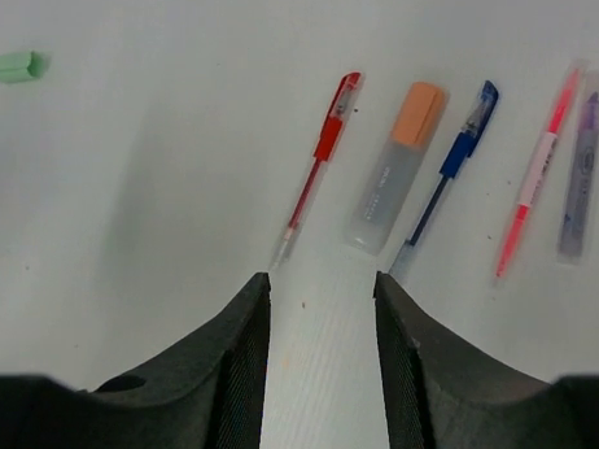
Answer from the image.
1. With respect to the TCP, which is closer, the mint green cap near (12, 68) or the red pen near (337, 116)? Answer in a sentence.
The closer one is the red pen.
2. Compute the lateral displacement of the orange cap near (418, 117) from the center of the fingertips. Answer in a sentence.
It's 60 mm right.
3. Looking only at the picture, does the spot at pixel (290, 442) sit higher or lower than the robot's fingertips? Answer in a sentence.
The spot at pixel (290, 442) is lower in the picture.
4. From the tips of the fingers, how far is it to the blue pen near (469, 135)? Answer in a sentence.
That's about 208 mm.
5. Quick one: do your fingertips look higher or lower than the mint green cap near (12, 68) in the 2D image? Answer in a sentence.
In the 2D image, the fingertips appear lower than the mint green cap near (12, 68).
